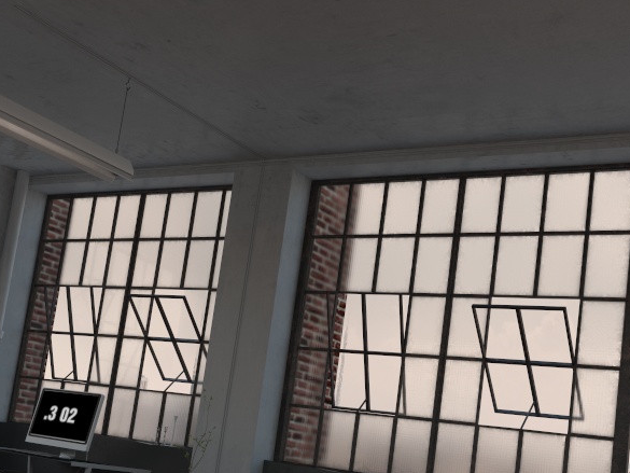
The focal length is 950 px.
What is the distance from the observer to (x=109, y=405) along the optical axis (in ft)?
27.1

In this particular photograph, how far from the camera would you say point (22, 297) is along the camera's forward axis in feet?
29.6

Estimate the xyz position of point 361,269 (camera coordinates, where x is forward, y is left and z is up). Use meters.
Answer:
(7.38, -0.35, -0.26)

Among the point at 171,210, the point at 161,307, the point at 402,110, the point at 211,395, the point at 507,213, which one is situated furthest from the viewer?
the point at 171,210

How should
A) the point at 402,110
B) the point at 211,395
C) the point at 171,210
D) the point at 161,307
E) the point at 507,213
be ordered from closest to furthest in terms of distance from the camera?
the point at 402,110 < the point at 507,213 < the point at 211,395 < the point at 161,307 < the point at 171,210

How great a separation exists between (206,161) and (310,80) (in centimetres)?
210

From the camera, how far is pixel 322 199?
7.73m

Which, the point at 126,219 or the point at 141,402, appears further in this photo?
the point at 126,219

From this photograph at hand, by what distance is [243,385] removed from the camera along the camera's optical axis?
23.7ft

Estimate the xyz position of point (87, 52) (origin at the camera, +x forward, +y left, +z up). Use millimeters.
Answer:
(6025, 1433, 1160)

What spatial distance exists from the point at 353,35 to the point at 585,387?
2.75 meters

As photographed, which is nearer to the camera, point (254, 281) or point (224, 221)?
point (254, 281)

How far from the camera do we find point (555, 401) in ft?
21.7

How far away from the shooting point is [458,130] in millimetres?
6621

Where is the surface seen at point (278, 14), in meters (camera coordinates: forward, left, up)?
(5.26, 0.20, 1.19)

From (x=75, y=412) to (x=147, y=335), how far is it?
1.01 meters

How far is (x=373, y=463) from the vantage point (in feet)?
22.6

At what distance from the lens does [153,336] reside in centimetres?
821

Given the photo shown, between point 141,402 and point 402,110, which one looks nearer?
point 402,110

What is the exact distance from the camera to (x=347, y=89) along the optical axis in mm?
6156

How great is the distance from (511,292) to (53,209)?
15.6ft

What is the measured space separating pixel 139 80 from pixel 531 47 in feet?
8.39

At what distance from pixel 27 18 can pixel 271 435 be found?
11.6 feet
